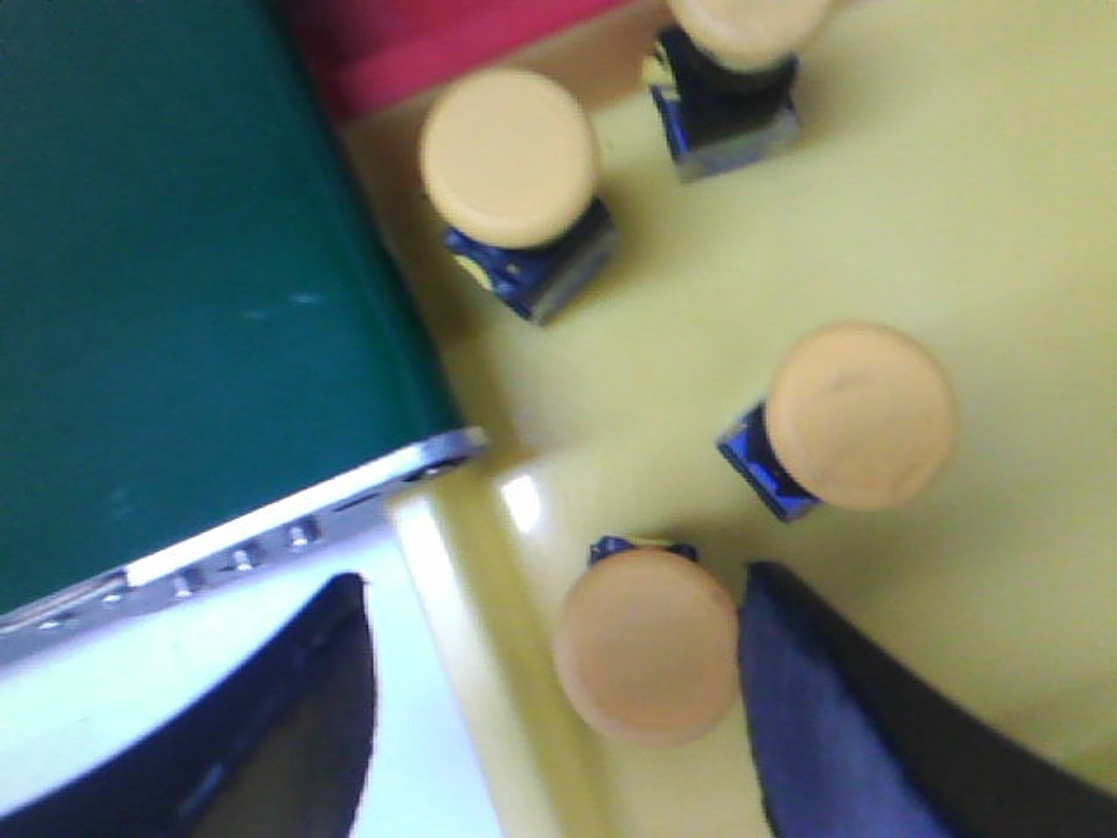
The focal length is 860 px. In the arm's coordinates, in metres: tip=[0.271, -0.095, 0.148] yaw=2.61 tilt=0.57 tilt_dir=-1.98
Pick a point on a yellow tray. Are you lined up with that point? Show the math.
Yellow tray: pixel (939, 205)
Going straight down, the gripper lands at: (596, 616)
Offset right in the image ≈ 0.102 m
Offset up in the image ≈ 0.115 m
Image right, in the arm's axes = (cos(yaw), sin(yaw)) = (cos(2.61), sin(2.61)) = (-0.862, 0.507)
Image up, in the arm's axes = (-sin(yaw), cos(yaw)) = (-0.507, -0.862)
Move = offset right × image right + offset up × image up = 0.102 × (-0.862, 0.507) + 0.115 × (-0.507, -0.862) = (-0.146, -0.047) m
Goal = tip + move = (0.271, -0.095) + (-0.146, -0.047) = (0.125, -0.142) m
Distance to move = √((-0.146)² + (-0.047)²) = 0.153 m
Lined up (within 0.02 m)? 0.153 ≥ 0.02, so no
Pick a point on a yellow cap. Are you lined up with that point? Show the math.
Yellow cap: pixel (646, 638)
Going straight down, the gripper lands at: (596, 616)
Offset right in the image ≈ 0.009 m
Offset up in the image ≈ -0.004 m
Image right, in the arm's axes = (cos(yaw), sin(yaw)) = (cos(2.61), sin(2.61)) = (-0.862, 0.507)
Image up, in the arm's axes = (-sin(yaw), cos(yaw)) = (-0.507, -0.862)
Move = offset right × image right + offset up × image up = 0.009 × (-0.862, 0.507) + (-0.004) × (-0.507, -0.862) = (-0.006, 0.008) m
Goal = tip + move = (0.271, -0.095) + (-0.006, 0.008) = (0.265, -0.087) m
Distance to move = √((-0.006)² + 0.008²) = 0.010 m
Lined up (within 0.02 m)? 0.010 < 0.02, so yes
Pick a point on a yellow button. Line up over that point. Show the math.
Yellow button: pixel (507, 144)
Going straight down, the gripper lands at: (596, 616)
Offset right in the image ≈ -0.016 m
Offset up in the image ≈ 0.098 m
Image right, in the arm's axes = (cos(yaw), sin(yaw)) = (cos(2.61), sin(2.61)) = (-0.862, 0.507)
Image up, in the arm's axes = (-sin(yaw), cos(yaw)) = (-0.507, -0.862)
Move = offset right × image right + offset up × image up = -0.016 × (-0.862, 0.507) + 0.098 × (-0.507, -0.862) = (-0.036, -0.093) m
Goal = tip + move = (0.271, -0.095) + (-0.036, -0.093) = (0.235, -0.188) m
Distance to move = √((-0.036)² + (-0.093)²) = 0.100 m
Lined up to begin with (within 0.02 m)? 0.100 ≥ 0.02, so no
